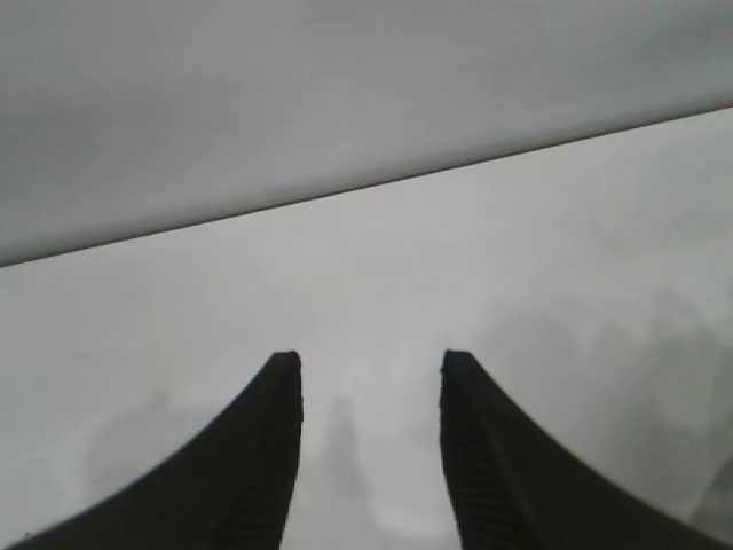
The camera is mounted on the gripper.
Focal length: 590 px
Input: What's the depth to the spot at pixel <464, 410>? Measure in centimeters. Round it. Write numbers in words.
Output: ten centimetres
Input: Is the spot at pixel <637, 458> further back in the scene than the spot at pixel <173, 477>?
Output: yes
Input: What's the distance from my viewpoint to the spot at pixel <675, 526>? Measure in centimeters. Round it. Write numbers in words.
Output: seven centimetres
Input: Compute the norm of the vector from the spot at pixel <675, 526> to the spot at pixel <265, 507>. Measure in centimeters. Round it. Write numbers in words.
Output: five centimetres
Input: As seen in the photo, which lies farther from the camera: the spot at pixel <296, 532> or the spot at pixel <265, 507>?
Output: the spot at pixel <296, 532>
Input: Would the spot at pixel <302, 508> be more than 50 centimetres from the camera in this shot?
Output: no
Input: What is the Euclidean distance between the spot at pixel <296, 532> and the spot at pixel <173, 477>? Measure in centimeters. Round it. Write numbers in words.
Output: twenty-two centimetres
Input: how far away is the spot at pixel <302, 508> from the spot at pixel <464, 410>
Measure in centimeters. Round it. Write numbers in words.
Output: twenty centimetres
